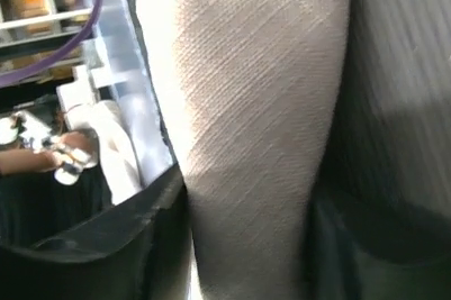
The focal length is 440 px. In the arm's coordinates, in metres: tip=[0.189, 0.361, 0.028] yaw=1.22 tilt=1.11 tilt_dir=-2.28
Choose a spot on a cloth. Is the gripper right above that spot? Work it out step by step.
Cloth: at (243, 1)
Where the gripper would land: (291, 152)
Offset right in the picture ≈ 0.022 m, after correcting for the viewing angle (in raw pixels, the point is left of the landing spot)
Offset up in the picture ≈ 0.065 m
Picture right, in the arm's axes = (cos(yaw), sin(yaw)) = (cos(1.22), sin(1.22)) = (0.344, 0.939)
Picture up, in the arm's axes = (-sin(yaw), cos(yaw)) = (-0.939, 0.344)
Move = offset right × picture right + offset up × picture up = 0.022 × (0.344, 0.939) + 0.065 × (-0.939, 0.344) = (-0.053, 0.043) m
Goal = tip + move = (0.189, 0.361) + (-0.053, 0.043) = (0.136, 0.404) m
Distance to move = √((-0.053)² + 0.043²) = 0.068 m
Lined up (within 0.02 m)? 0.068 ≥ 0.02, so no
